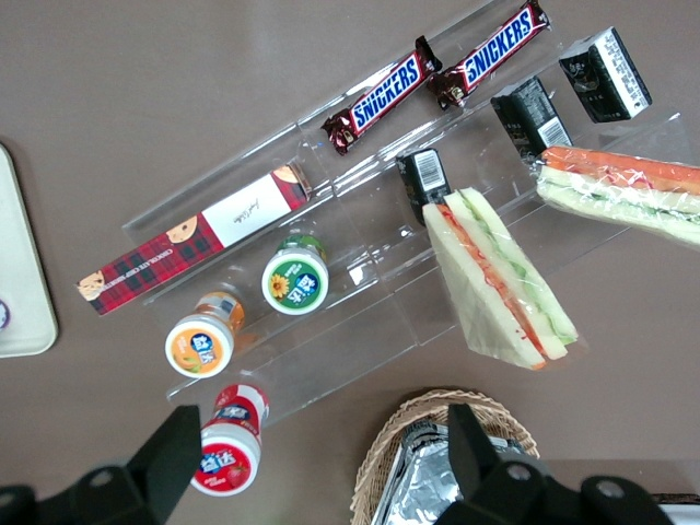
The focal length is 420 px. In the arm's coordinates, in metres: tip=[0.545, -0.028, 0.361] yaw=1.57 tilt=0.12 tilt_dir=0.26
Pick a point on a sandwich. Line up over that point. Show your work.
Sandwich: pixel (623, 191)
Going straight down, the gripper lands at: (338, 234)
Offset right in the image ≈ 0.215 m
Offset up in the image ≈ 0.061 m
Image right, in the arm's axes = (cos(yaw), sin(yaw)) = (cos(1.57), sin(1.57)) = (0.001, 1.000)
Image up, in the arm's axes = (-sin(yaw), cos(yaw)) = (-1.000, 0.001)
Move = offset right × image right + offset up × image up = 0.215 × (0.001, 1.000) + 0.061 × (-1.000, 0.001) = (-0.061, 0.215) m
Target = tip + move = (0.545, -0.028) + (-0.061, 0.215) = (0.484, 0.187) m
Length of the move = √((-0.061)² + 0.215²) = 0.223 m
Lined up already (within 0.02 m)? 0.223 ≥ 0.02, so no
